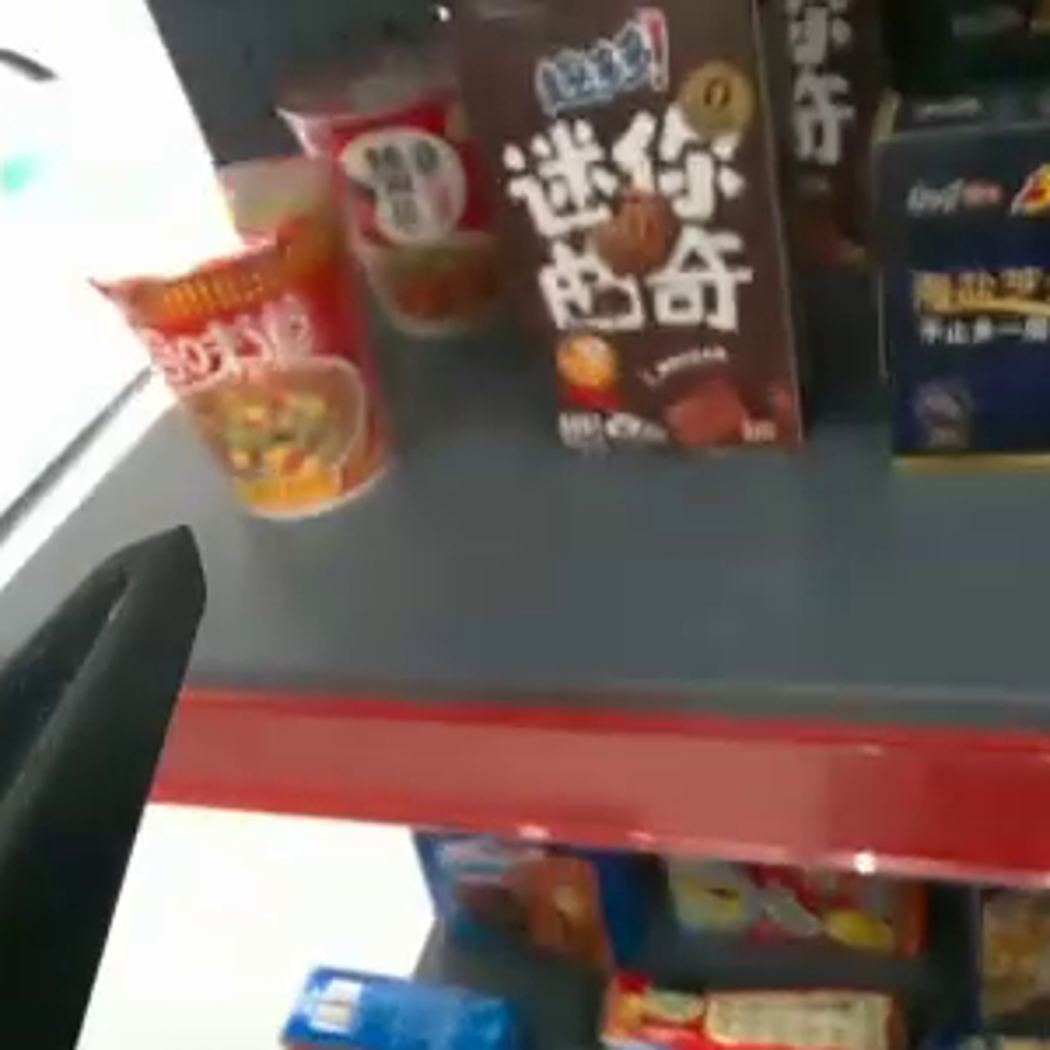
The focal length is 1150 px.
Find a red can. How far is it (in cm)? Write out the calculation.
Position in the image: (372, 113)
Endpoints: (358, 64), (456, 330)
Size in pixels = sqrt((456 - 358)^2 + (330 - 64)^2) = 283 px
True size: about 9.9 cm
Depth = focal length * true size / size in pixels = 1150 * 9.9 / 283 = 40.2 cm
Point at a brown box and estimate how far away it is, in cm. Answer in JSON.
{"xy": [614, 78], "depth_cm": 28.6}
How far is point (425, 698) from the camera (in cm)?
31.2
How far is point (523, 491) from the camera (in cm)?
36.2
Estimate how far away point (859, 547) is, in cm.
31.2
